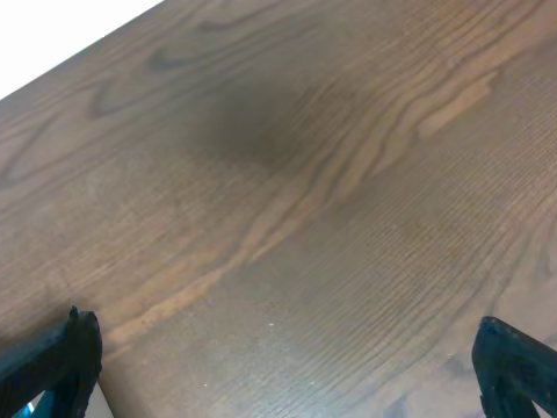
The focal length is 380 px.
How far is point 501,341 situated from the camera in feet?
0.267

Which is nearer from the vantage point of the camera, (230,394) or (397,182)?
(230,394)

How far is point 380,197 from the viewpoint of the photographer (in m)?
0.388

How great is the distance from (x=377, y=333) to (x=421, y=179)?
0.163 metres

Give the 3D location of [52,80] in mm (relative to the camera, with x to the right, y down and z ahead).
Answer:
(-279, -159, 468)

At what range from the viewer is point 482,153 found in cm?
39.0

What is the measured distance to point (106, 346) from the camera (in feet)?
1.225

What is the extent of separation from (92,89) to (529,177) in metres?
0.504

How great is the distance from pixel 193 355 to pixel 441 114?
36.0cm

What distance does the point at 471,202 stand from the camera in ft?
1.238

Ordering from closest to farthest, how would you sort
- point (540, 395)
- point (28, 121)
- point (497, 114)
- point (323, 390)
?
point (540, 395) < point (323, 390) < point (497, 114) < point (28, 121)

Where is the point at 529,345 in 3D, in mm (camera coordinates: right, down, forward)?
(51, 27, 74)

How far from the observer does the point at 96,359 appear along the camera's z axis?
0.096m

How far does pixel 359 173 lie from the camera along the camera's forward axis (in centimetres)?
39.8

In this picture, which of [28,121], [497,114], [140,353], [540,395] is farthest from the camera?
[28,121]

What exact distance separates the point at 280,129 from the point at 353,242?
0.488 ft

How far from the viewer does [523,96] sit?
1.326 feet

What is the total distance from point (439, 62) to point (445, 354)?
31.6cm

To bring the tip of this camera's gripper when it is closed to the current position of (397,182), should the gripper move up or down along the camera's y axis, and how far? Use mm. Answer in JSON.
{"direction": "up", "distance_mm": 62}

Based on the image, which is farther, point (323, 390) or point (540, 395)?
point (323, 390)

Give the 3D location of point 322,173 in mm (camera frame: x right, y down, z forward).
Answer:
(47, -38, 401)

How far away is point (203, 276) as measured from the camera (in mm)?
383

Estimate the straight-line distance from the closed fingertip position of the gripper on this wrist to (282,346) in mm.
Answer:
279

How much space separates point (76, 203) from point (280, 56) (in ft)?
0.946

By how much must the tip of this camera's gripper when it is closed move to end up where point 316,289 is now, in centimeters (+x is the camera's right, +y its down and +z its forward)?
(3.5, 4.4, 27.3)

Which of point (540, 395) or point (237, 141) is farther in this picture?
point (237, 141)

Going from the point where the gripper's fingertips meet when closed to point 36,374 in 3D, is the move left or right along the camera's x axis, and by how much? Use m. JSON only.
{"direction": "left", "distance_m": 0.048}
